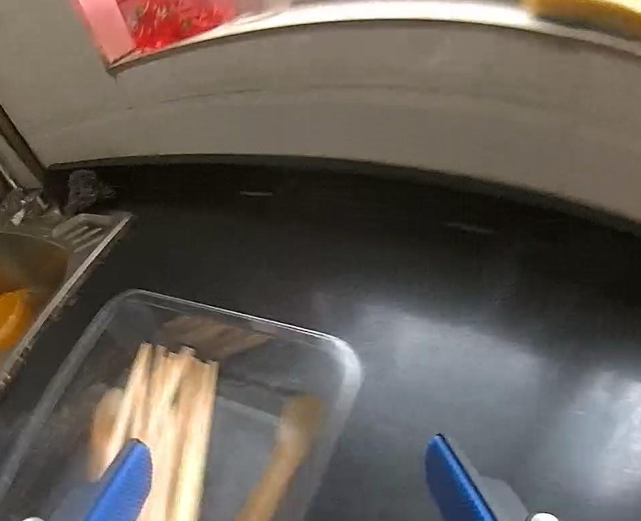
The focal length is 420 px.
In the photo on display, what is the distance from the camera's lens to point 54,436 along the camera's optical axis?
239mm

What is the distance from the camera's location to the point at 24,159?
0.604 m

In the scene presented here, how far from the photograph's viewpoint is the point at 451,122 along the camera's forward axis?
0.299m

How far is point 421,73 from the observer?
0.281 metres

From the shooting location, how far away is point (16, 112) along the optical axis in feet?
1.771

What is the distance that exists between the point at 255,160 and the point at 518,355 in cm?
31.0

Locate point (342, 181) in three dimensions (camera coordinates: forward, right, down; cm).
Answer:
(42.0, 2.3, -8.1)

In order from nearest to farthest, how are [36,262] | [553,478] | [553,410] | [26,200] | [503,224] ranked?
[553,478]
[553,410]
[503,224]
[26,200]
[36,262]

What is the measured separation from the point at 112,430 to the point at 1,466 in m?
0.152

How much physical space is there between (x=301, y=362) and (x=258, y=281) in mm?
115

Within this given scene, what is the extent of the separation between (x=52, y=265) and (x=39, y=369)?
0.291 metres

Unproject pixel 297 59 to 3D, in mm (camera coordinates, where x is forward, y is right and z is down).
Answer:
(315, -16, -168)

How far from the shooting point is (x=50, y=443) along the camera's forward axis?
236 millimetres

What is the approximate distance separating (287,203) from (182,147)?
0.500ft

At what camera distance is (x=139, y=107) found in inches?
16.94

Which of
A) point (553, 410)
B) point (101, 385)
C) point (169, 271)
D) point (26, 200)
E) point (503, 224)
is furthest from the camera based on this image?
point (26, 200)

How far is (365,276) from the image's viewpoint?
1.070 feet

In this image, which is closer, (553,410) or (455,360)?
(553,410)

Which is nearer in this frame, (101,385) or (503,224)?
(101,385)

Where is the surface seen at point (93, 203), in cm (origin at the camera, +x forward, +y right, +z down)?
(49.9, -30.3, -8.8)

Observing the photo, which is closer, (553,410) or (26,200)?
(553,410)

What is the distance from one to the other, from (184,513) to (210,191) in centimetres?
35.2

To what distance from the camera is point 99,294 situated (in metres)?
0.386
